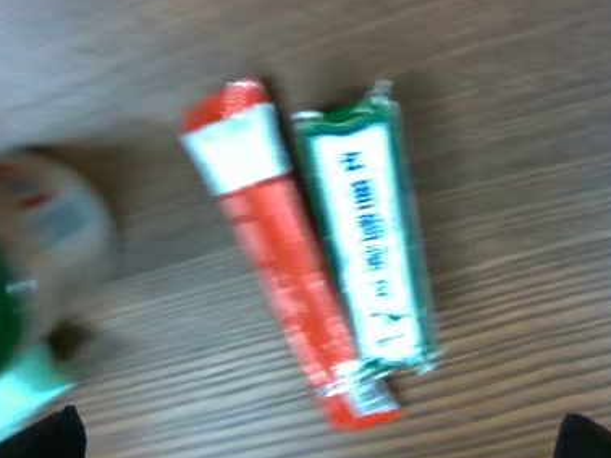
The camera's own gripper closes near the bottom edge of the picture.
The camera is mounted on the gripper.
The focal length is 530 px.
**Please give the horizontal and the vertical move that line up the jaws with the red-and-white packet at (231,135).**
Left by 0.03 metres / up by 0.03 metres

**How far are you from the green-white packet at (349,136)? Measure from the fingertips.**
0.10 metres

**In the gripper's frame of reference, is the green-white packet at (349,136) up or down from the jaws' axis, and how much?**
Up by 0.03 metres

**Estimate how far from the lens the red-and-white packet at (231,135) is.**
0.19 metres

